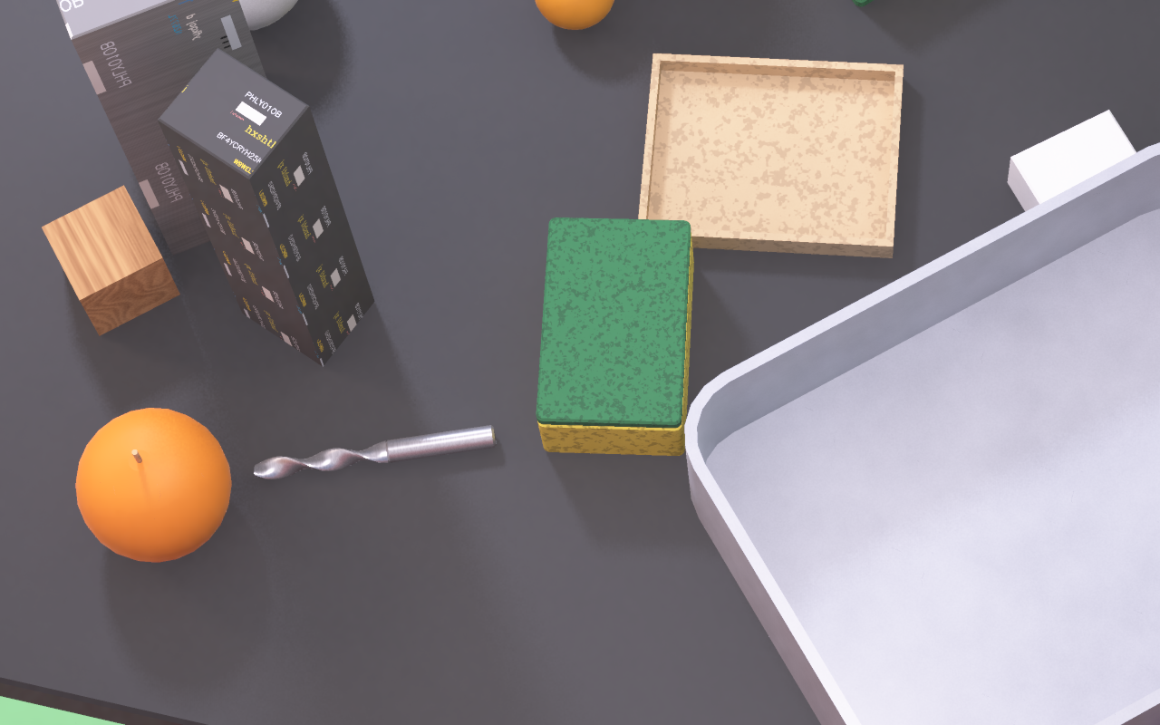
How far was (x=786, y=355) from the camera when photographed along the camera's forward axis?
1311 millimetres

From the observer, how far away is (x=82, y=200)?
1.428 metres

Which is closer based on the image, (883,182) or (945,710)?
(945,710)

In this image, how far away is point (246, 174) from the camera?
3.962ft

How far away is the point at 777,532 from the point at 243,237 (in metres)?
0.263

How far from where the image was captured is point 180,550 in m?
1.327

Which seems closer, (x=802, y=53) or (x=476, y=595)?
(x=476, y=595)

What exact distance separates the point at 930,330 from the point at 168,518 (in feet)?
1.130

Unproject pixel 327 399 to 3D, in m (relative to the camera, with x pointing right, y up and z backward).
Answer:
(-0.113, -0.016, -1.382)

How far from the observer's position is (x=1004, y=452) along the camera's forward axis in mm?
1347

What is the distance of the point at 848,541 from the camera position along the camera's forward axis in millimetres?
1337

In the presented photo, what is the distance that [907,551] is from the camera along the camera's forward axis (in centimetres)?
133.3

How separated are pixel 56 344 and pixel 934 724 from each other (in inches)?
16.91

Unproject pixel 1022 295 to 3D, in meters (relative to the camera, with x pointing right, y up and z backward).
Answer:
(0.196, 0.030, -1.374)

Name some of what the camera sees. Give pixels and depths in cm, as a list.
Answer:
- cube (111, 260): 137.0 cm
- box (268, 205): 123.7 cm

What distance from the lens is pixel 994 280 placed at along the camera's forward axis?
136.1 cm

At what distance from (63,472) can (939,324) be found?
39.4 centimetres
